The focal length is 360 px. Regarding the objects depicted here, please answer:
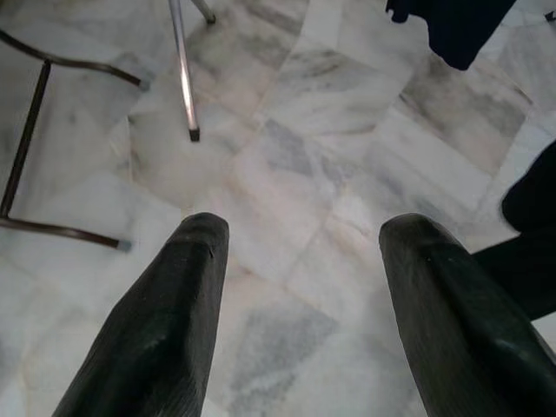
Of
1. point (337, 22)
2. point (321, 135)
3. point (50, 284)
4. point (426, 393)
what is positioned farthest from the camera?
point (337, 22)

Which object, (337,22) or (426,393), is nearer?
(426,393)

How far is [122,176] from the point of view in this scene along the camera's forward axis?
2.692ft

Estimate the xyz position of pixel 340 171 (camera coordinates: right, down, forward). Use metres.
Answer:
(0.140, -0.085, 0.830)

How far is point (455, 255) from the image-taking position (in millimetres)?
70

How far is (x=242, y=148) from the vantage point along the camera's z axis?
84.9 centimetres

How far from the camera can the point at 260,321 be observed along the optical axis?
688 mm

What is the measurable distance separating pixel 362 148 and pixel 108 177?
612 mm

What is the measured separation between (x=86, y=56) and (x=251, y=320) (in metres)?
0.849

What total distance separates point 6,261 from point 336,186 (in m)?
0.745

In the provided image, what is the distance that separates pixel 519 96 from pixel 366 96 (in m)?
0.408

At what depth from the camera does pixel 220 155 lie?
0.841 metres

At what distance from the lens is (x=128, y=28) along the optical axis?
101.4 centimetres

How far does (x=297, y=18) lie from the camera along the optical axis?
1.038 m

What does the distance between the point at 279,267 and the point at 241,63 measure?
22.61 inches

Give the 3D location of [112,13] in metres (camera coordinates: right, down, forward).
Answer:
(-0.510, -0.584, 1.043)

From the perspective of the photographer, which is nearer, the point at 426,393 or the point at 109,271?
the point at 426,393

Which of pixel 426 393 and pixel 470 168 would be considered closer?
pixel 426 393

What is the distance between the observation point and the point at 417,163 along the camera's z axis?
84.1cm

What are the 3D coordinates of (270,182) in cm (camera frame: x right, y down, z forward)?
(-2.6, -5.9, 81.6)

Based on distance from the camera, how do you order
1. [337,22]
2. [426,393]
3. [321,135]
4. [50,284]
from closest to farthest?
[426,393] → [50,284] → [321,135] → [337,22]

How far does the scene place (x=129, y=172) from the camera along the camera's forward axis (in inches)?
32.48

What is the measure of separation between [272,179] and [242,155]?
0.312 feet
